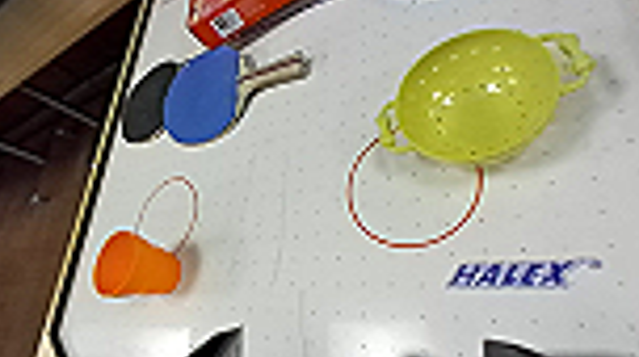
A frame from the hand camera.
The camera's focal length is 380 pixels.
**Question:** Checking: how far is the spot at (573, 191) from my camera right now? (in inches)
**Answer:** About 11.0 in

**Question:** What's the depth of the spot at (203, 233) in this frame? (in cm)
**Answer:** About 46.7 cm

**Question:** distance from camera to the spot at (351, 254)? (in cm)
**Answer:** About 35.2 cm

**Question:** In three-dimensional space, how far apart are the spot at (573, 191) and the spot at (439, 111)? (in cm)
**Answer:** About 12.3 cm

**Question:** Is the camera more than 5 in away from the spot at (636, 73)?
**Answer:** Yep

